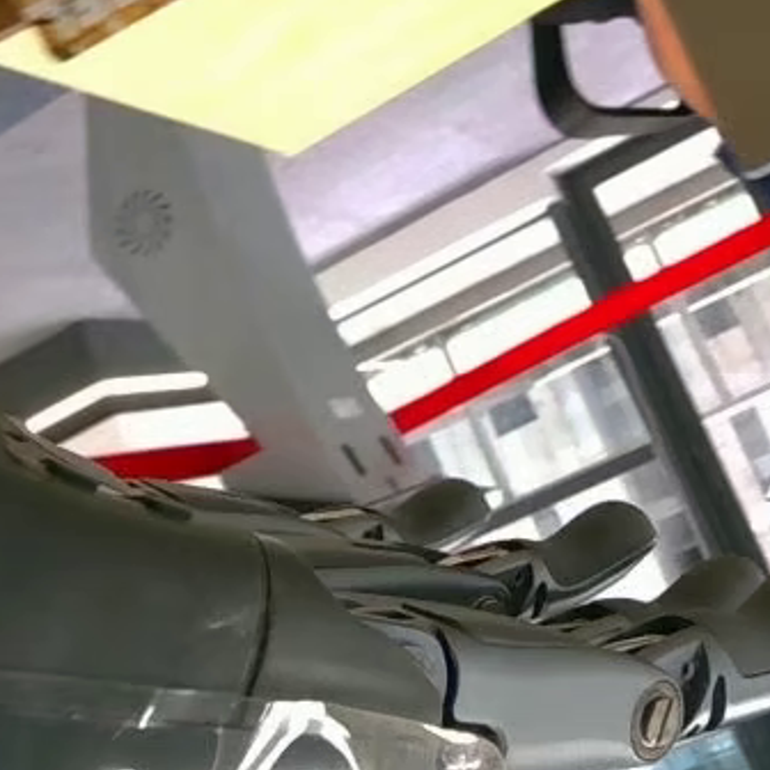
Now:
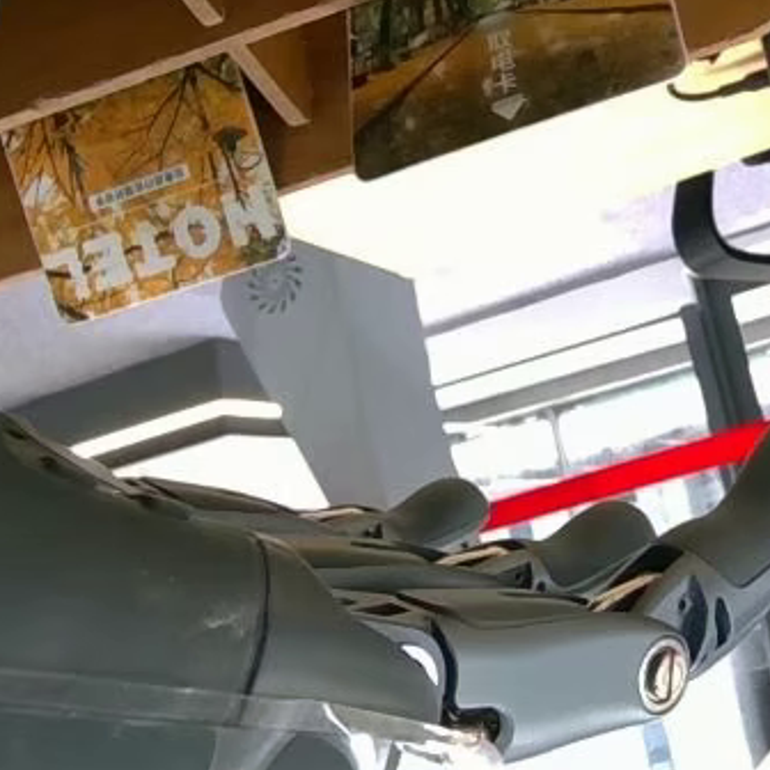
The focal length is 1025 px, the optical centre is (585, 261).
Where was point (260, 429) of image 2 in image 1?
[152, 403]
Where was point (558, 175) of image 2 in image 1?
[418, 20]
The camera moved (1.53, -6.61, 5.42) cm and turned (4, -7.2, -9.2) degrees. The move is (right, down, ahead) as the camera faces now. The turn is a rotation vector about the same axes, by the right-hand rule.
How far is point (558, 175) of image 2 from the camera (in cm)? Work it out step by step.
Same point in image 1: (418, 20)
Lens distortion: small
Corrected for the turn = (418, 20) rotated by (-4, 7.2, 9.2) degrees = (583, 84)
Parallax in y = 84 - 175 = -91 px
Pixels from centre = 84 - 261 = -177 px
Depth = (focal length * move down - pixels from centre * move ahead) / parallax = (1025 * (-6.61) - (-177) * 5.42) / (-91) = (-6775.25 - (-959.34)) / (-91) = -5815.91 / (-91) = 63.9 cm
